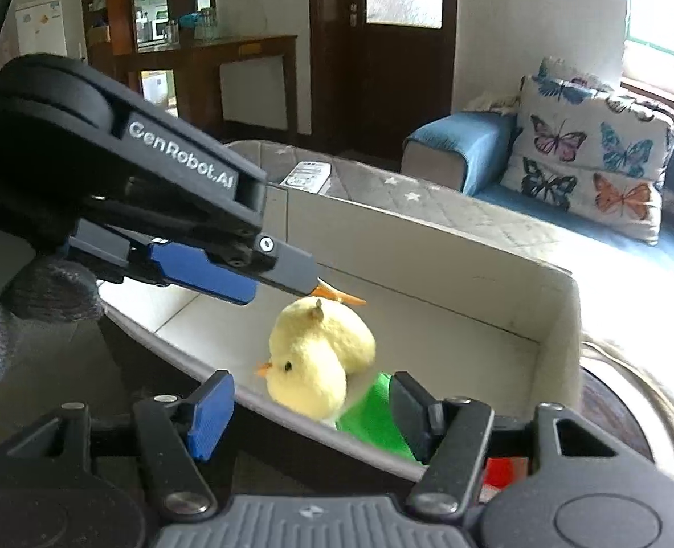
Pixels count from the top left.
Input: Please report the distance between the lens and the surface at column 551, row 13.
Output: 1.408 meters.
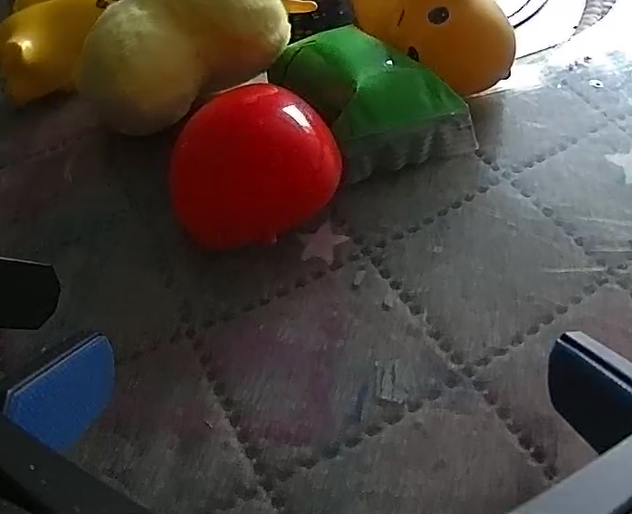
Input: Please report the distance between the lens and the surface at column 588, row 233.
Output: 0.203 meters.
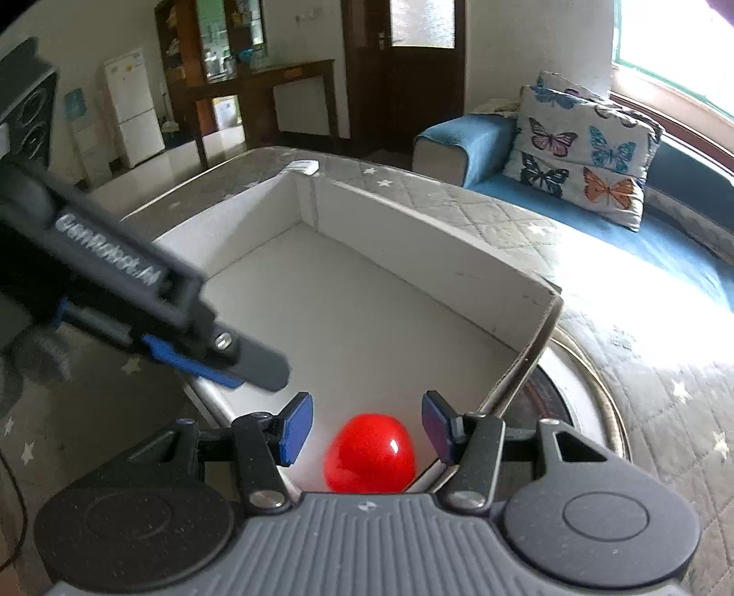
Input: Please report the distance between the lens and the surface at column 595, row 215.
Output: 1.043 meters.
